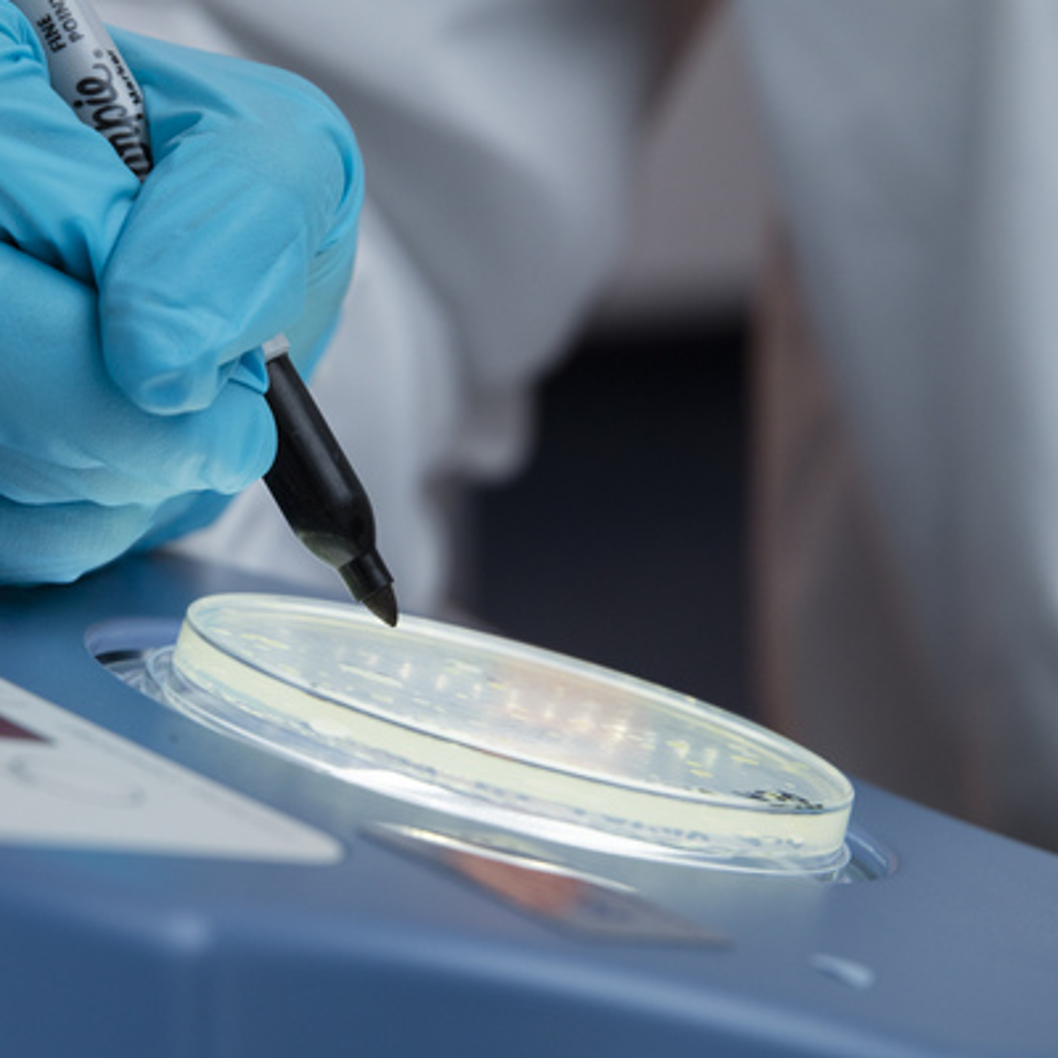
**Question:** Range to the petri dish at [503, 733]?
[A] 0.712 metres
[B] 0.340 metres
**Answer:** [B]

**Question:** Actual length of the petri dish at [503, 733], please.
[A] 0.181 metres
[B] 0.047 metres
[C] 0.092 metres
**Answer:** [C]

